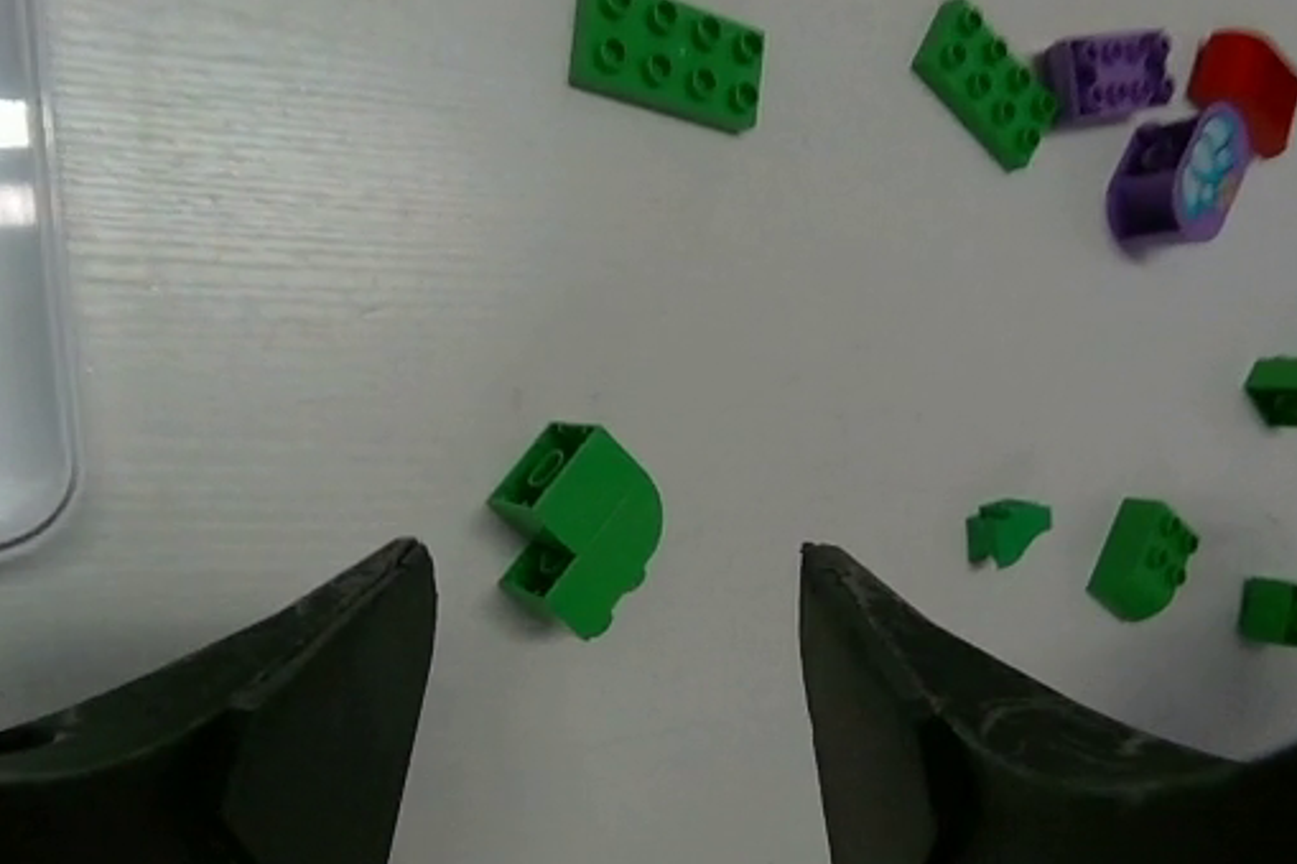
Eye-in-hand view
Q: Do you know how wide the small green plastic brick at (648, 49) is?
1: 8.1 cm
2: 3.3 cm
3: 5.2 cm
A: 2
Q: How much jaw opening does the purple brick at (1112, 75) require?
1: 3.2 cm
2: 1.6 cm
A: 1
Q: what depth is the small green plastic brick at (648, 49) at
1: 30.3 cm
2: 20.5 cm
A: 1
